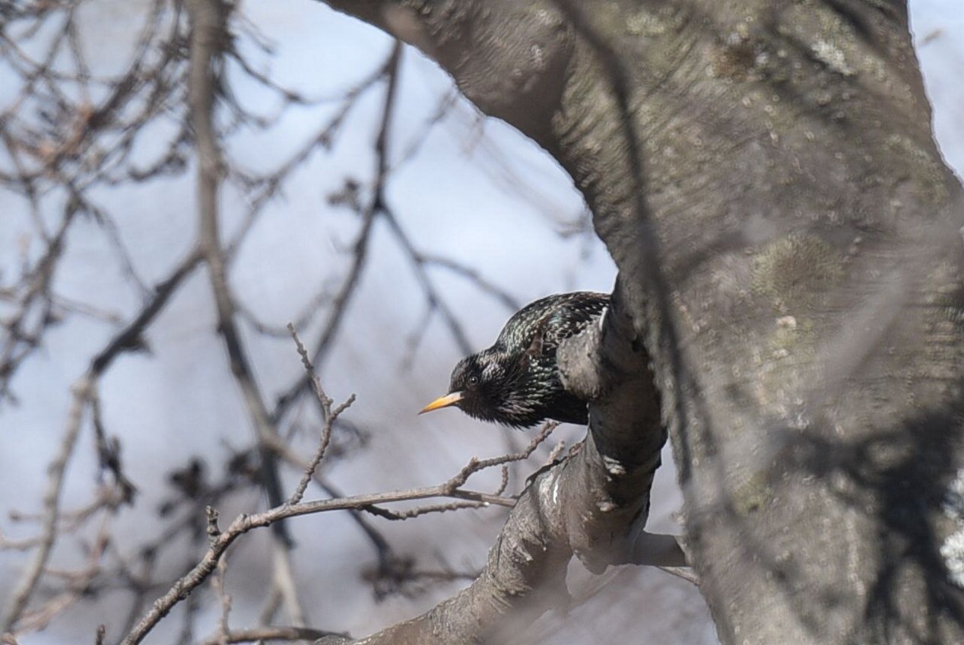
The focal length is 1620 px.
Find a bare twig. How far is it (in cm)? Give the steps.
Location: (325, 415)
Opposite edges: (292, 325), (299, 500)
Apparent span = sqrt((299 - 292)^2 + (500 - 325)^2) = 175 px
Real span ≈ 9.5 cm
Distance from the camera = focal length * real span / apparent span = 1620 * 9.5 / 175 = 87.9 cm
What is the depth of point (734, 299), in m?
0.727
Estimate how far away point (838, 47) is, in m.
0.744
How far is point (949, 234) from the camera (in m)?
0.722
